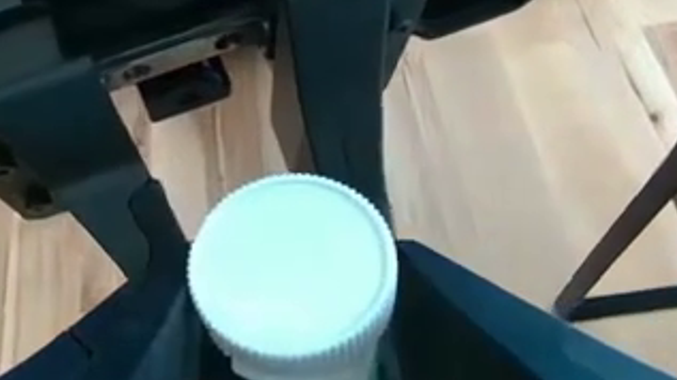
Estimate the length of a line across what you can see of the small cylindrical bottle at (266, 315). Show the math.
Physical span ≈ 2.3 cm
Endpoints: (196, 305), (382, 332)
Apparent span = √((382 − 196)² + (332 − 305)²) = 188 px
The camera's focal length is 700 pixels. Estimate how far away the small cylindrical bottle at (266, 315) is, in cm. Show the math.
Distance from the camera = focal length × physical span / apparent span = 700 × 2.3 / 188 = 8.6 cm
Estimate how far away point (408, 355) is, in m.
0.096
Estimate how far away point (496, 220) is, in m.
0.380
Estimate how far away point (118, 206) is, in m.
0.140
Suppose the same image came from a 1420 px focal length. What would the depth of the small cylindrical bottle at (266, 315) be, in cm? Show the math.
Distance from the camera = focal length × physical span / apparent span = 1420 × 2.3 / 188 = 17.4 cm
